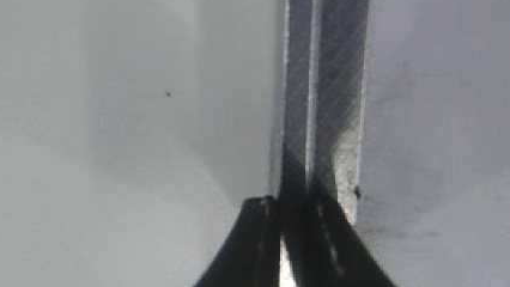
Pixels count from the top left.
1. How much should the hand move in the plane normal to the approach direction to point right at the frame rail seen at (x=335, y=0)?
Right 0.008 meters, then up 0.052 meters.
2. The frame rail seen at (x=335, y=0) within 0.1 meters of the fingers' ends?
Yes.
